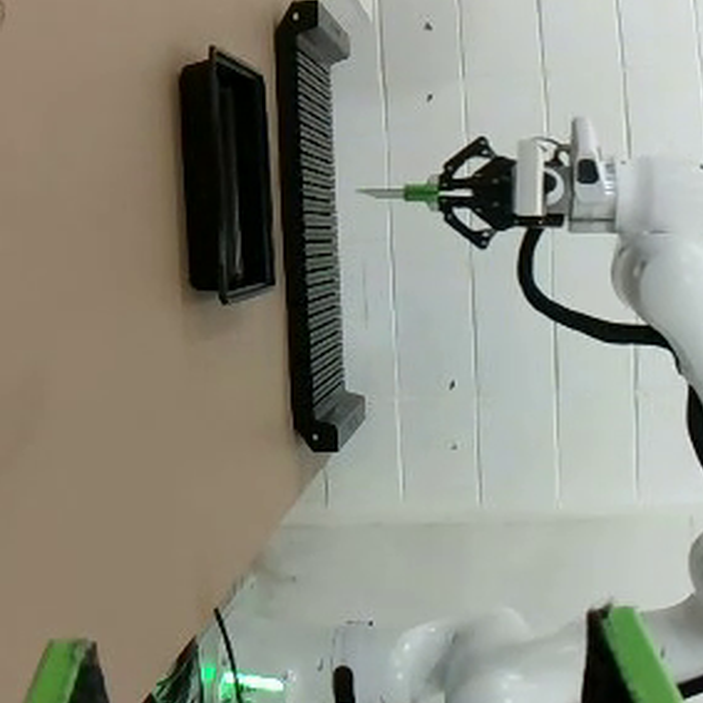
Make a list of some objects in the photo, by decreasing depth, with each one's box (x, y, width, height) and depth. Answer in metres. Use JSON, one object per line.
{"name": "black slotted rack", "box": [276, 0, 89, 452], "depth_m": 0.917}
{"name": "black plastic tray", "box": [179, 47, 97, 256], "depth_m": 0.685}

